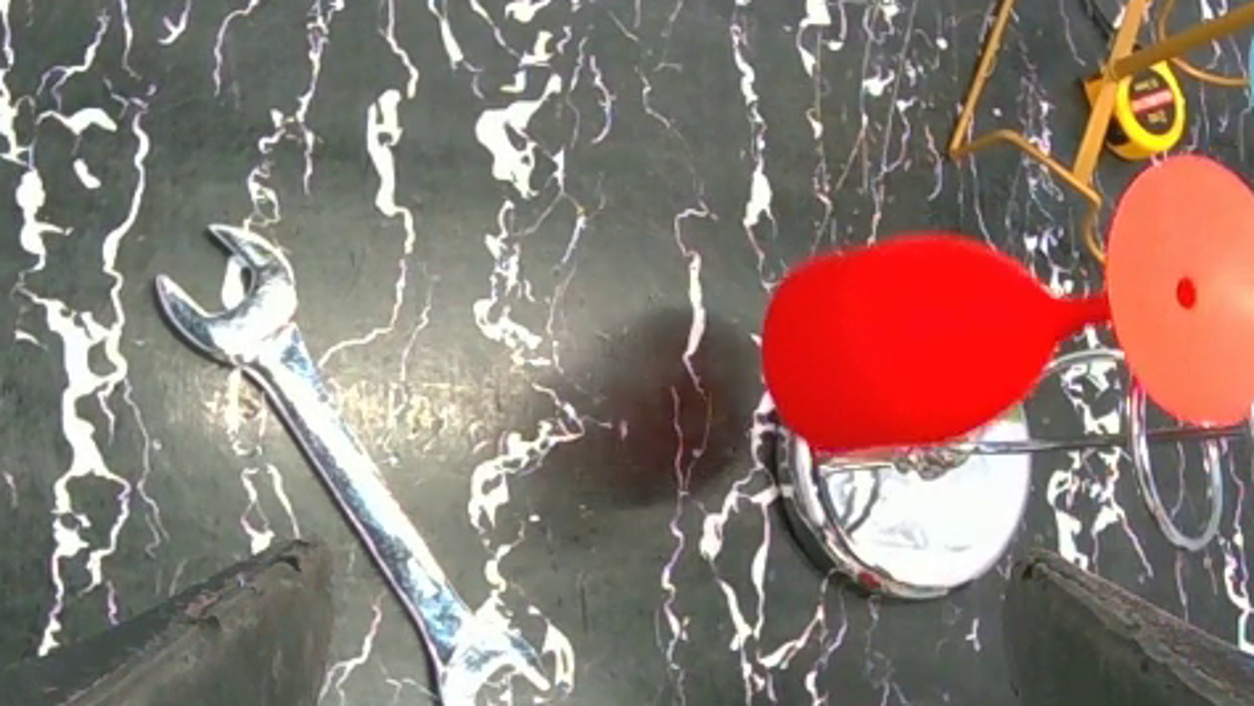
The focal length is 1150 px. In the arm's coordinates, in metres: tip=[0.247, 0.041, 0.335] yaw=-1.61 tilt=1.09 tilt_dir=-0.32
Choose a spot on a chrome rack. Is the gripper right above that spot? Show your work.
Chrome rack: pixel (906, 527)
Spot straight below the gripper: (264, 588)
Offset right in the image ≈ 0.289 m
Offset up in the image ≈ 0.032 m
Image right, in the arm's axes = (cos(yaw), sin(yaw)) = (cos(-1.61), sin(-1.61)) = (-0.039, -0.999)
Image up, in the arm's axes = (-sin(yaw), cos(yaw)) = (0.999, -0.039)
Move = offset right × image right + offset up × image up = 0.289 × (-0.039, -0.999) + 0.032 × (0.999, -0.039) = (0.021, -0.290) m
Goal = tip + move = (0.247, 0.041) + (0.021, -0.290) = (0.268, -0.249) m
Distance to move = √(0.021² + (-0.290)²) = 0.291 m
Lined up (within 0.02 m)? 0.291 ≥ 0.02, so no
